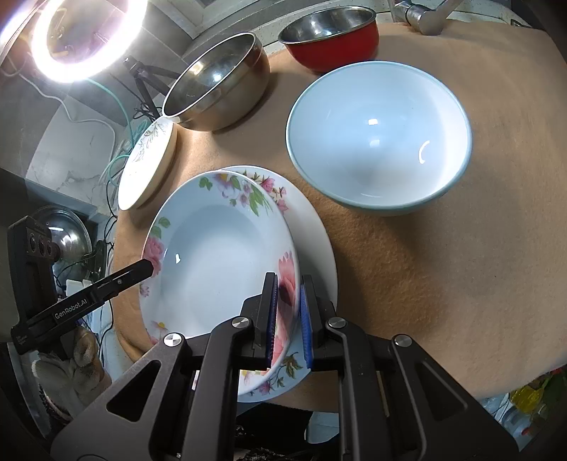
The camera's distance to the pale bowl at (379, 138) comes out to 5.5 inches.
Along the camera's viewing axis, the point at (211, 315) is 6.7 inches out.
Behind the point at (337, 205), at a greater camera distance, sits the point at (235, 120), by 2.3 inches.
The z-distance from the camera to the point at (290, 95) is 8.3 inches.
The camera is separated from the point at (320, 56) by 6.3 inches.
